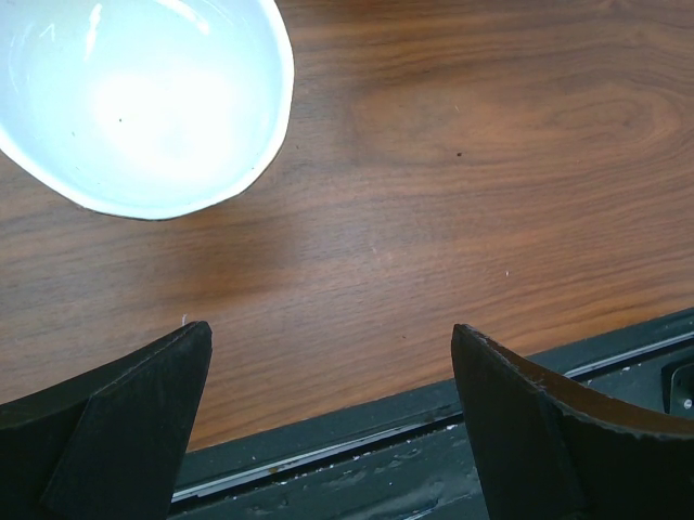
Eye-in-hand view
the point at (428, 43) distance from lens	26 cm
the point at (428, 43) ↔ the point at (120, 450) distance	26 cm
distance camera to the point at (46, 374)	22 cm
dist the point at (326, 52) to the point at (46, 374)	23 cm
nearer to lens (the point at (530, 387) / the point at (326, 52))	the point at (530, 387)
